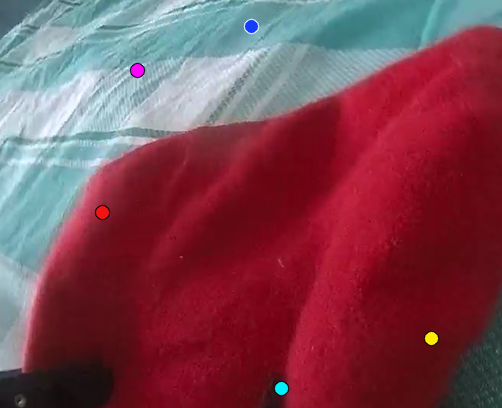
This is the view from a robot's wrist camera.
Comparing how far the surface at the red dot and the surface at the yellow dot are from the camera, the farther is the surface at the red dot.
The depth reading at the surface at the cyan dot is 4.1 in.
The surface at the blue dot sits 12.2 in from the camera.
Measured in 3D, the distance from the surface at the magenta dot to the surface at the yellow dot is 12.3 in.
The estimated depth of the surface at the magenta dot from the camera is 13.5 in.
